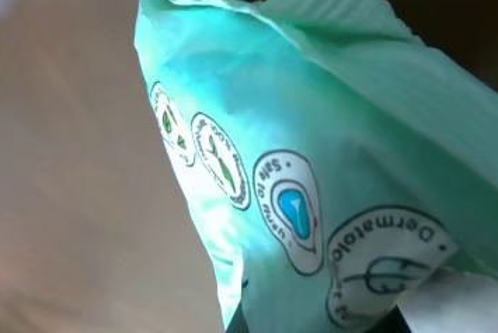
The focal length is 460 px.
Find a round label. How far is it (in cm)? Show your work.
Pixel: (392, 243)
Edge pixels: (327, 300), (425, 215)
Apparent span = √((425 − 327)² + (300 − 215)²) = 130 px
Real span ≈ 1.8 cm
Depth = focal length × real span ÷ apparent span = 460 × 1.8 ÷ 130 = 6.4 cm
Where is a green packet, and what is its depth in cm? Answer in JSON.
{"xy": [369, 176], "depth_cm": 6.4}
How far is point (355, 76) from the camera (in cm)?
6.6
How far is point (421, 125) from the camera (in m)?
0.06
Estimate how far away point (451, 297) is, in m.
0.12
